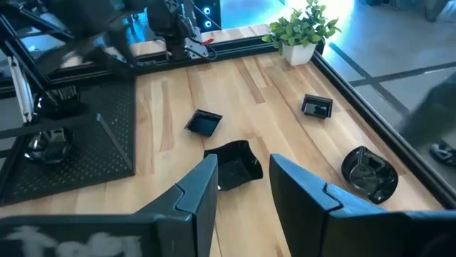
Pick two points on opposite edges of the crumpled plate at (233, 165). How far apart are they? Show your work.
Real span ≈ 7.8 cm
Edges: (225, 143), (241, 185)
Span in the image = √((241 − 225)² + (185 − 143)²) = 45 px
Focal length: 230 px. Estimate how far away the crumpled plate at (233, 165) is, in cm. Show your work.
Depth = focal length × real span ÷ span in the image = 230 × 7.8 ÷ 45 = 39.9 cm
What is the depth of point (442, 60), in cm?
206.2
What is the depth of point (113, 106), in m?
0.555
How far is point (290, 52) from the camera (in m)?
0.599
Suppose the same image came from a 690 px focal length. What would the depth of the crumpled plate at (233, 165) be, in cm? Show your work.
Depth = focal length × real span ÷ span in the image = 690 × 7.8 ÷ 45 = 119.6 cm
